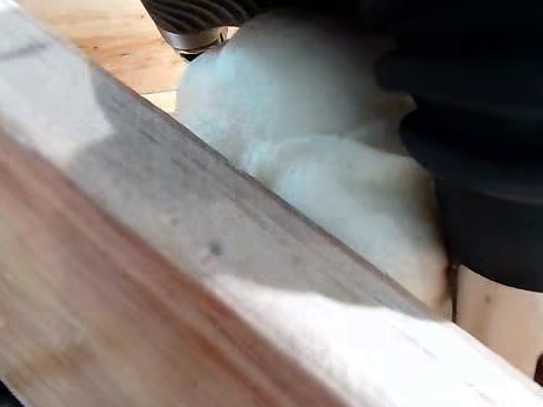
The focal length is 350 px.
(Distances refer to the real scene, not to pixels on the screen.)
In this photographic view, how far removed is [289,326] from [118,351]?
0.03 m

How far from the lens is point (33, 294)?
69mm

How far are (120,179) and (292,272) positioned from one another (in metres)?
0.03

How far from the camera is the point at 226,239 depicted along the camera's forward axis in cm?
5.7

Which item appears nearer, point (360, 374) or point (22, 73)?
point (360, 374)

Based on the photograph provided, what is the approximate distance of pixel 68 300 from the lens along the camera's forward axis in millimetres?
65

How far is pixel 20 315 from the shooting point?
0.241 ft

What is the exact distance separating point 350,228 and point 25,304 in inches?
2.43

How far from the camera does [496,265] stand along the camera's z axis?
59 millimetres

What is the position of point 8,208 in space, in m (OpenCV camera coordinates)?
(-0.043, 0.001, 0.066)

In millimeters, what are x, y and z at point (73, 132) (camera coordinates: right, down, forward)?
(-32, -11, 64)

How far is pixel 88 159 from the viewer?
0.06 m

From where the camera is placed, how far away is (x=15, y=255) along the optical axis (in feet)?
0.23

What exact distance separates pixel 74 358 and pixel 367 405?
54 mm

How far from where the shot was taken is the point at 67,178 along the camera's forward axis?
0.06 meters

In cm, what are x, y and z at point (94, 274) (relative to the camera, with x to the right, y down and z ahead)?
(-2.8, 1.2, 6.0)

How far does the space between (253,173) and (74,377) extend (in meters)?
0.05

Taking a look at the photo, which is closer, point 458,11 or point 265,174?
point 458,11

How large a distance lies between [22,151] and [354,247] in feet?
0.18

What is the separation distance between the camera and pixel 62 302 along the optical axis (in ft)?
0.22

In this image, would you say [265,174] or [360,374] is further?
[265,174]
